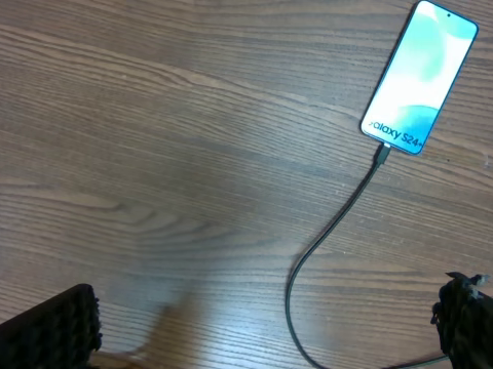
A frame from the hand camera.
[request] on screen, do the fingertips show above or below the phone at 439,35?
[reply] below
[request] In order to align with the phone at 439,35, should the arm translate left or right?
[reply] right
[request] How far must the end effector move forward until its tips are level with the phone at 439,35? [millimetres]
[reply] 326
